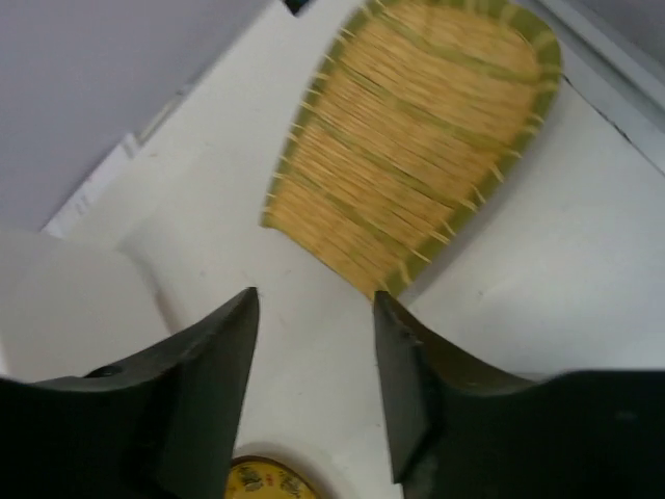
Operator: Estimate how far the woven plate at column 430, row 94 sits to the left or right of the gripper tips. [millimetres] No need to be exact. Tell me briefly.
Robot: Probably 71 mm to the right.
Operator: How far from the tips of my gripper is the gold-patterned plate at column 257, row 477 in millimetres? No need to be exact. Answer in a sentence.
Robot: It's 237 mm.
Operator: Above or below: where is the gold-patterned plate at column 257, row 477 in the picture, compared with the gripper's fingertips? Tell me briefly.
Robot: In the picture, the gold-patterned plate at column 257, row 477 is below the gripper's fingertips.
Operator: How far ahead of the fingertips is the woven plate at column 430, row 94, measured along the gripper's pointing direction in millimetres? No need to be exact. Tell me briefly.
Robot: 177 mm more.
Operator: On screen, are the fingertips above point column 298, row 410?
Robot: Yes.
